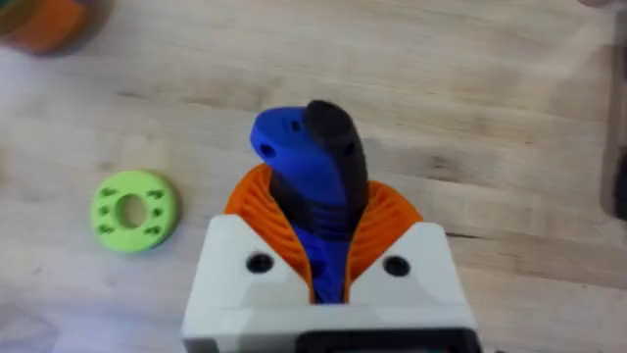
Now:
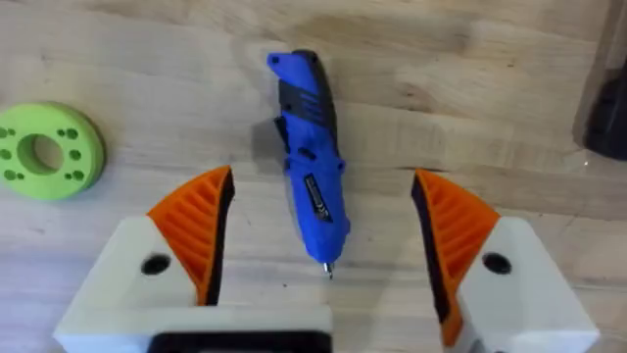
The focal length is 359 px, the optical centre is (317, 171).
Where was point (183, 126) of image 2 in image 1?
hidden
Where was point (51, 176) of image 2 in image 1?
[134, 231]
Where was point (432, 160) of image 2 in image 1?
[466, 226]
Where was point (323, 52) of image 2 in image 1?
[363, 130]
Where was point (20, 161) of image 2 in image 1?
[115, 216]
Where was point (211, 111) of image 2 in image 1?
hidden
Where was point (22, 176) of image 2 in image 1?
[112, 230]
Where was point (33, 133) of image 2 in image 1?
[130, 193]
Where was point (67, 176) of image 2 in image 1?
[147, 230]
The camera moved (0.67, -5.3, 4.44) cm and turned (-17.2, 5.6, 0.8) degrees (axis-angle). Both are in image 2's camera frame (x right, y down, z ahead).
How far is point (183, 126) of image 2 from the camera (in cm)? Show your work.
Match in image 1: hidden, so can't triangulate
Estimated depth ≈ 34.3 cm
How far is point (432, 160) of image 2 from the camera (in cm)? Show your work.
Match in image 1: (466, 226)
Lens distortion: small
With the camera's turn undone = (466, 226) rotated by (17.2, -5.6, -0.8) degrees = (426, 116)
Parallax in y = 116 − 160 = -44 px
Pixels from centre = 116 − 171 = -55 px
Depth = (focal length × move down − pixels from centre × move ahead) ÷ parallax = (359 × (-5.3) − (-55) × 4.44) ÷ (-44) = (-1902.7 − (-244.2)) ÷ (-44) = -1658.5 ÷ (-44) = 37.7 cm
